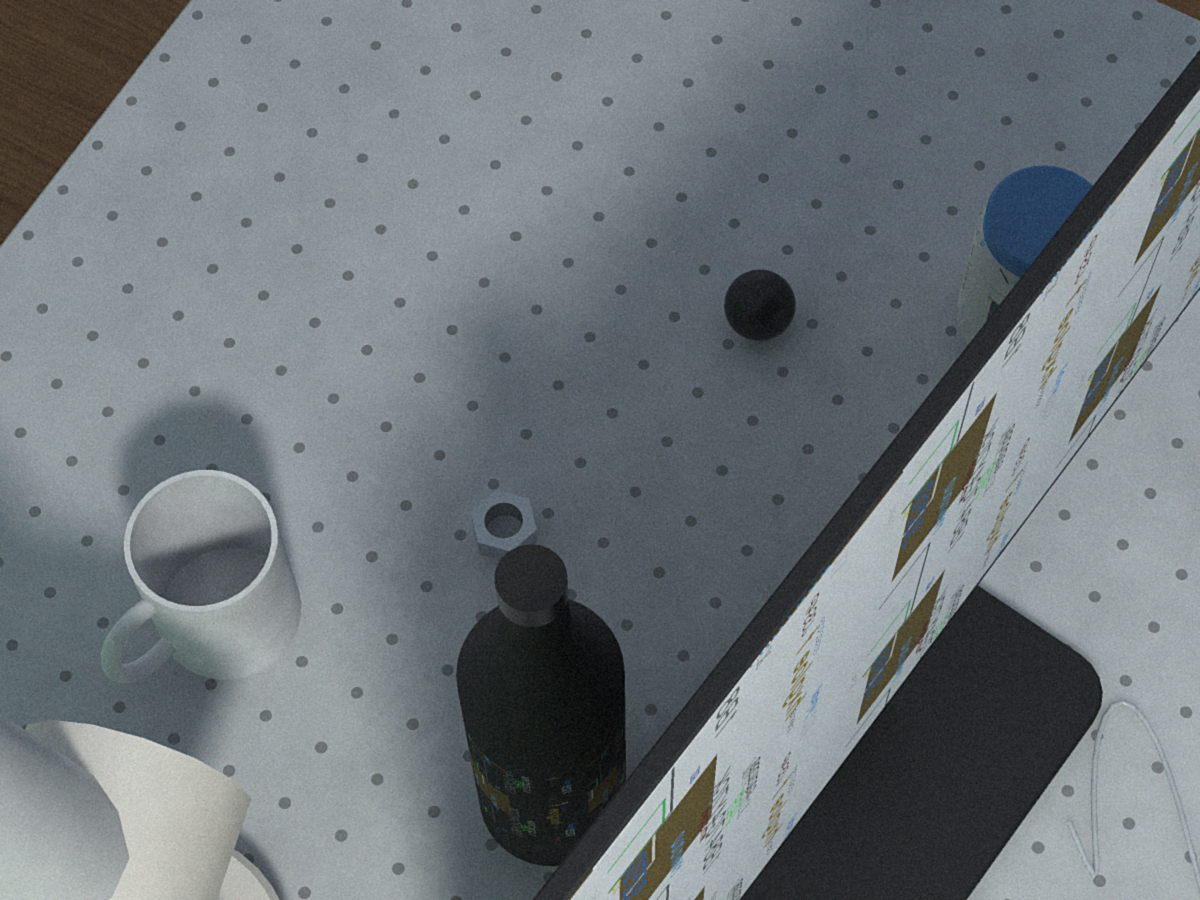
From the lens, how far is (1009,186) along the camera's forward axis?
4.375ft

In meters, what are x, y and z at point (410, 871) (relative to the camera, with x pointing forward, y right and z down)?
(1.304, -0.097, 0.215)

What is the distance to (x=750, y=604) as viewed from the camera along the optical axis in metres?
1.362

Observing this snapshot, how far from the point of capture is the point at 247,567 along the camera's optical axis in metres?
1.371

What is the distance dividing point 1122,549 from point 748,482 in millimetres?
204

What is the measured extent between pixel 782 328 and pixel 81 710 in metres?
0.430

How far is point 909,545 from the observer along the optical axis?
1013 millimetres

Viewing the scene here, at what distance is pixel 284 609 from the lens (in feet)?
4.331

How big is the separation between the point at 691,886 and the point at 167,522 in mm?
400

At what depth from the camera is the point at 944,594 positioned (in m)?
1.188

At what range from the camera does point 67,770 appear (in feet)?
3.485

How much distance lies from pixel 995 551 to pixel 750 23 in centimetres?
41.3

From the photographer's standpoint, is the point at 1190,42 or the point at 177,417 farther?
the point at 1190,42

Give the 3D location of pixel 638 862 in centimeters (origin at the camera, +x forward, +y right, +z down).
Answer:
(91.0, 1.4, 14.7)

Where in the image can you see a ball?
(759, 305)

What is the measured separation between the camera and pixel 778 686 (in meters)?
0.944

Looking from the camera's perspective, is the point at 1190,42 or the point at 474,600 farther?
the point at 1190,42

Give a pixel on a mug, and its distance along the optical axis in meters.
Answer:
[204, 564], 1.372 meters

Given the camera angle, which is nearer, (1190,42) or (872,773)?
(872,773)
